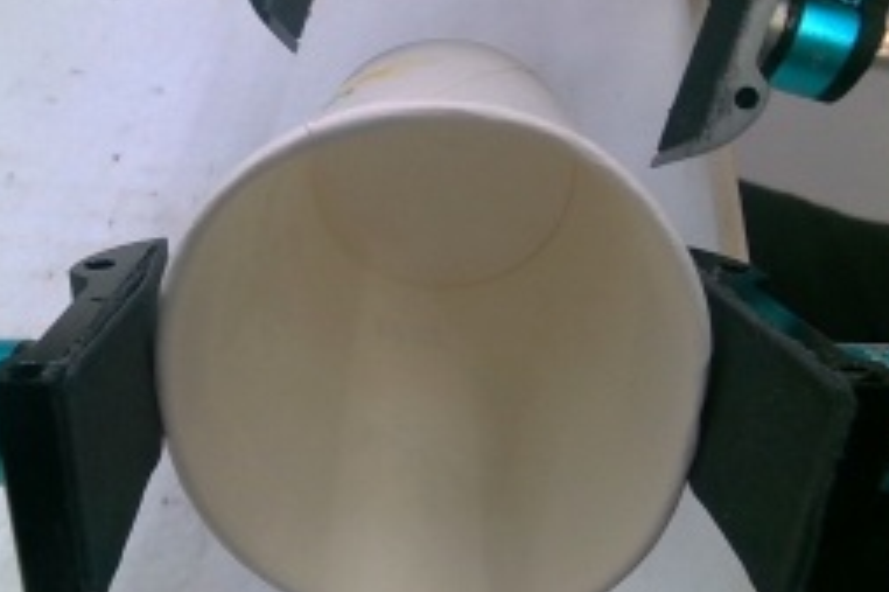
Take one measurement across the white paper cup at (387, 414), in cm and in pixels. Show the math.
True span ≈ 6.4 cm
Edge pixels: (242, 556), (632, 179)
Span in pixels = √((632 - 242)² + (556 - 179)²) = 542 px
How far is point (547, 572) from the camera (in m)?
0.09
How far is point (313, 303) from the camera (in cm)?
13.4
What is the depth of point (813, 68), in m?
0.12
